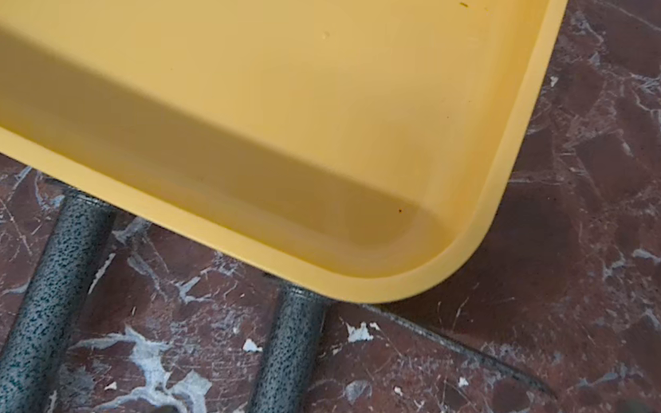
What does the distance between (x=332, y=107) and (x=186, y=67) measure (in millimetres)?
82

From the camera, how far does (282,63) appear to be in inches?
11.57

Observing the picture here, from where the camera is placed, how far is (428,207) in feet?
0.894

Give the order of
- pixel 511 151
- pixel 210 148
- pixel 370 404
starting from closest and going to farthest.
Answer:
1. pixel 511 151
2. pixel 370 404
3. pixel 210 148

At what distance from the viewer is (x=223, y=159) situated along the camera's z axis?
0.930 ft

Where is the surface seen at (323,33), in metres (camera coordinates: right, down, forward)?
(-0.003, -0.092, 0.297)

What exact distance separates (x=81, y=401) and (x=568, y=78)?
0.285m

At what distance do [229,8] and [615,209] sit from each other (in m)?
0.236

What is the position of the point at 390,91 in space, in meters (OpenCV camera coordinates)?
(0.033, -0.060, 0.288)

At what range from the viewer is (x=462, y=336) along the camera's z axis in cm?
26.2

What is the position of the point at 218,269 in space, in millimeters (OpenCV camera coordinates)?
(-52, 26, 277)

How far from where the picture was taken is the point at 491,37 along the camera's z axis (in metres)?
0.292

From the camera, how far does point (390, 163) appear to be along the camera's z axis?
27.9 centimetres

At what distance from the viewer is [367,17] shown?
0.977ft

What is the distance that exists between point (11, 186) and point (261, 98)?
0.422ft

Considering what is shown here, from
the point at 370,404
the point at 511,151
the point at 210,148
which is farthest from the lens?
the point at 210,148

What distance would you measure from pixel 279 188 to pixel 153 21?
0.116 m

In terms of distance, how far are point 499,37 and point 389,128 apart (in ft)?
0.274

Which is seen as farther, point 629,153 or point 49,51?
point 49,51

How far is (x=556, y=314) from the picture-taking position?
0.261 m

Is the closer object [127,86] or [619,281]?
[619,281]

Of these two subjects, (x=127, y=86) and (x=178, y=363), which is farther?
(x=127, y=86)

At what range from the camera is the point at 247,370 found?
266 mm
